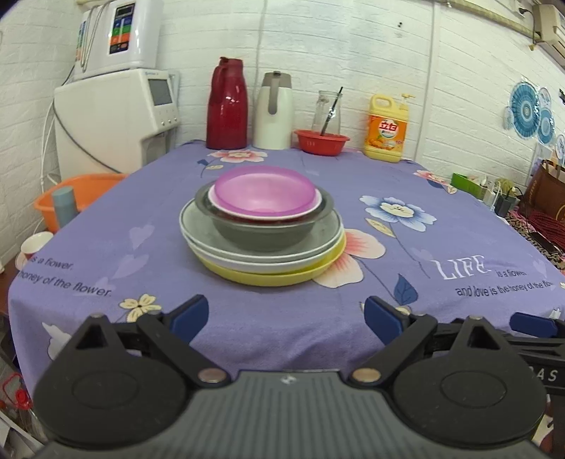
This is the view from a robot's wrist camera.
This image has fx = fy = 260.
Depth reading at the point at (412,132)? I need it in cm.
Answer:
94.6
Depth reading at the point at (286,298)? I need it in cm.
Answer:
23.2
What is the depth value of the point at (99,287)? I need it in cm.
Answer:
20.2
